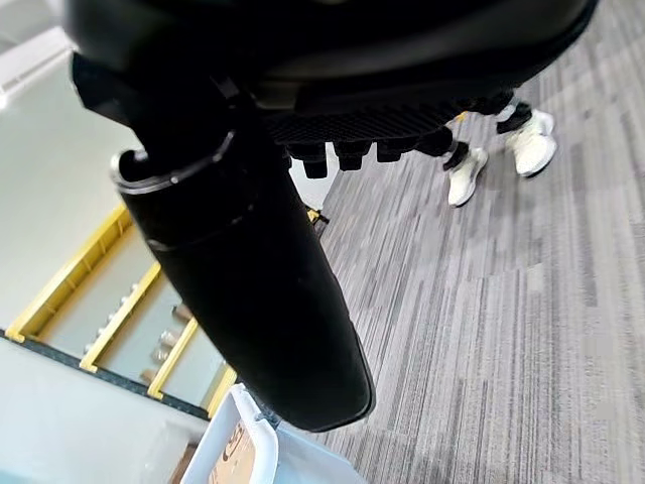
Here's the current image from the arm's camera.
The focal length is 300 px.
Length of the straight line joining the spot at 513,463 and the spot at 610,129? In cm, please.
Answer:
93.1 cm
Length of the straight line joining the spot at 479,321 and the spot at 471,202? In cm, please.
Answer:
50.0 cm
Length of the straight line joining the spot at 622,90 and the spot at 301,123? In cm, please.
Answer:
131.9 cm
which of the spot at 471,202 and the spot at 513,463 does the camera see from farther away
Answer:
Probably the spot at 471,202.
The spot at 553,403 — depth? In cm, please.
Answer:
That's 61.5 cm.
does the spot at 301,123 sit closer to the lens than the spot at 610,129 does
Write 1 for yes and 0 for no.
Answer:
1
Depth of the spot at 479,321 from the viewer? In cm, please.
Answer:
It's roughly 87.0 cm from the lens.
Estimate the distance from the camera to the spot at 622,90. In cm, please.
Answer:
89.6 cm from the camera.
